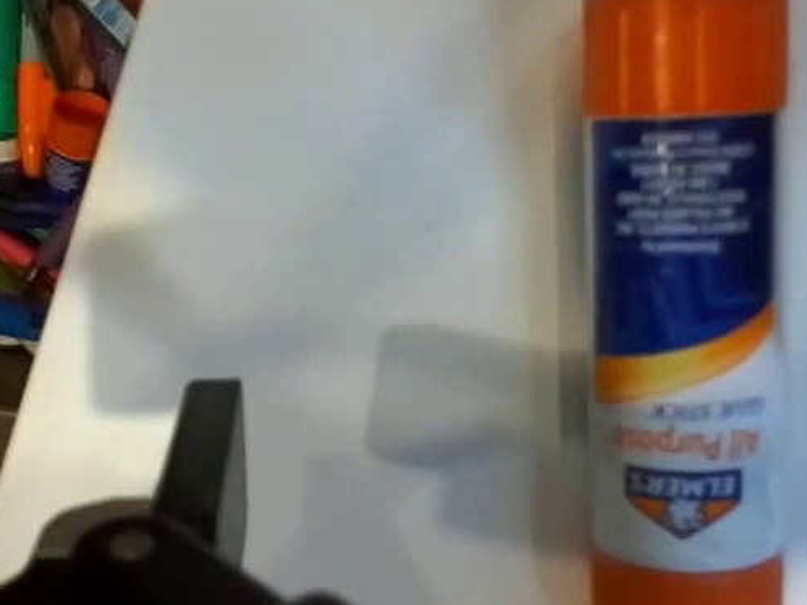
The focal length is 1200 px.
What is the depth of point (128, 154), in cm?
18.5
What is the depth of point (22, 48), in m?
0.544
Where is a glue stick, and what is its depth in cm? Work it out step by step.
Pixel: (686, 41)
Opposite edges: (594, 334), (776, 334)
Apparent size = 776 - 594 = 182 px
True size: about 2.4 cm
Distance = focal length * true size / apparent size = 1200 * 2.4 / 182 = 15.8 cm
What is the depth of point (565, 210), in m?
0.184
